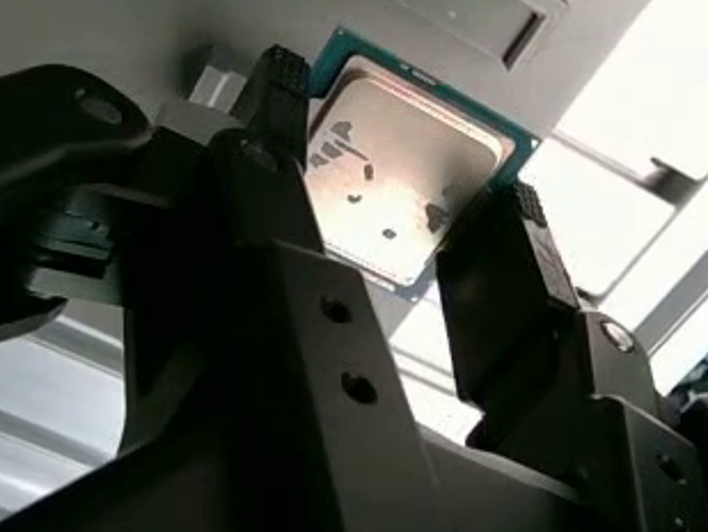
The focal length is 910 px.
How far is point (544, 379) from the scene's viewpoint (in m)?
0.12

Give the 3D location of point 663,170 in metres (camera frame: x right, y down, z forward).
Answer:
(0.076, -0.023, 0.222)

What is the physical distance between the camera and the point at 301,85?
0.449 ft

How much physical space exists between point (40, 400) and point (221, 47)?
0.416 ft

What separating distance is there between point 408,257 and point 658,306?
0.11 metres

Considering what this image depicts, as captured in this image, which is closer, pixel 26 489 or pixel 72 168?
pixel 72 168

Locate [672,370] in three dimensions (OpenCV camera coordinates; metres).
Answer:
(0.087, 0.028, 0.251)

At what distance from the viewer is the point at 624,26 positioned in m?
0.19

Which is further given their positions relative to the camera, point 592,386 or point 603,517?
point 592,386

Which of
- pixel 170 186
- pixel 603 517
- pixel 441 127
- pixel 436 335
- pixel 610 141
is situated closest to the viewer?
pixel 603 517

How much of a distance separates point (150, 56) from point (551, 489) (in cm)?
14.0

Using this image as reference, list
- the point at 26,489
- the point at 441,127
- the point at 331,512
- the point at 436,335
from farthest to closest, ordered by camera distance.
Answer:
the point at 26,489 → the point at 436,335 → the point at 441,127 → the point at 331,512

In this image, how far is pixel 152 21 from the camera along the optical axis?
0.19m

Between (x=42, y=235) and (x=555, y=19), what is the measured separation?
0.388 feet

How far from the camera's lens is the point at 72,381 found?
25.9cm

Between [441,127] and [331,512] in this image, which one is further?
[441,127]

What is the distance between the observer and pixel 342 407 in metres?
0.08

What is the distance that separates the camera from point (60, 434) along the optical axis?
27.2 cm

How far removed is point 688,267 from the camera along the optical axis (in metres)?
0.23

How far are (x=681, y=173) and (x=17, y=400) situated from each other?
0.19 meters

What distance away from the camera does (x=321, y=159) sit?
0.14 meters

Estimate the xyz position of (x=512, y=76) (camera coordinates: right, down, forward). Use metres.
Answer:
(0.035, -0.041, 0.198)

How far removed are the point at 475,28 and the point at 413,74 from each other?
0.05 m
